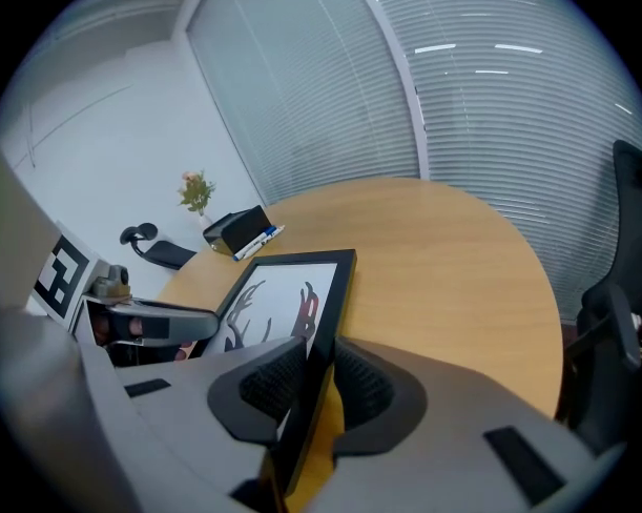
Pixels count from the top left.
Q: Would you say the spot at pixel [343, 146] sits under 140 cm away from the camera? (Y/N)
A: Y.
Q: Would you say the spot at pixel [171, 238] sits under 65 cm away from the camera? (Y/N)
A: N.
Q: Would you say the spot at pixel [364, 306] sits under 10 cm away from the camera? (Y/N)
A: N.
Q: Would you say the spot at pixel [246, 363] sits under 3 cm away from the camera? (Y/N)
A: N.
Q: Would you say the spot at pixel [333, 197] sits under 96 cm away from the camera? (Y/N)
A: Y.
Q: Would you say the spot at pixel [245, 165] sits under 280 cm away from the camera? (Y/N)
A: Y.
